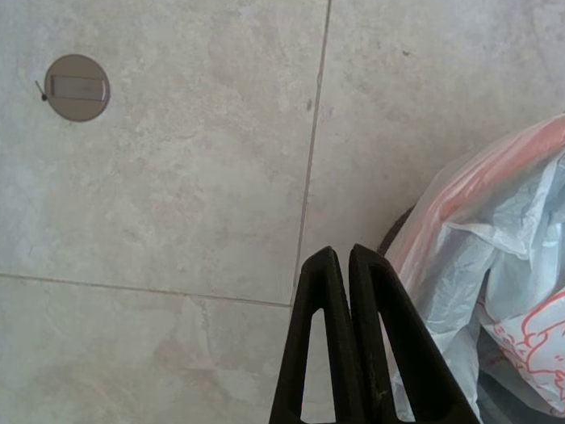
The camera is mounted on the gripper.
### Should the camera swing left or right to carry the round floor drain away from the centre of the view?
right

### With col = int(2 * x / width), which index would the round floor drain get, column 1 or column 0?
column 0

